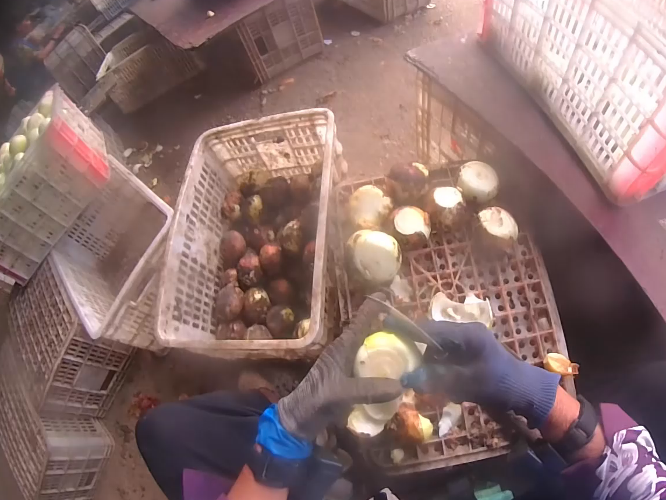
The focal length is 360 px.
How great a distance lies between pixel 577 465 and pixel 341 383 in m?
0.230

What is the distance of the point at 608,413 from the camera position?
228 mm

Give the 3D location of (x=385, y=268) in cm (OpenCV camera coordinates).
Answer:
(7.0, 2.4, 47.5)

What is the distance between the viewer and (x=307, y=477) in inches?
11.44

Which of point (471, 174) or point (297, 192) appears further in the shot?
point (297, 192)

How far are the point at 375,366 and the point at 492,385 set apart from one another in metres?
0.105

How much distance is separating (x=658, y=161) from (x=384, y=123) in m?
0.688

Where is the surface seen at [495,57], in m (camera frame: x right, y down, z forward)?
(0.274, -0.362, 0.536)

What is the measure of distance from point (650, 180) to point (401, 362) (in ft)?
1.380

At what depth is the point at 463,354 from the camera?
28.1cm

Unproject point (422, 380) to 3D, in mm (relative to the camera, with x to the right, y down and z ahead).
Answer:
(76, 113, 289)

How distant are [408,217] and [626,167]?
0.320 metres

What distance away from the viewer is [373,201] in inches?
20.15

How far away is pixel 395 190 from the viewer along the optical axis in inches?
20.38

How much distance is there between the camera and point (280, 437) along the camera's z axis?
0.281 meters

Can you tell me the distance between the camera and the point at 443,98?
597 millimetres

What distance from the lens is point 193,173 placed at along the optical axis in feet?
2.296

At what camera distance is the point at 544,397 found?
256 mm

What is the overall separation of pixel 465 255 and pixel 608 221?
0.740ft
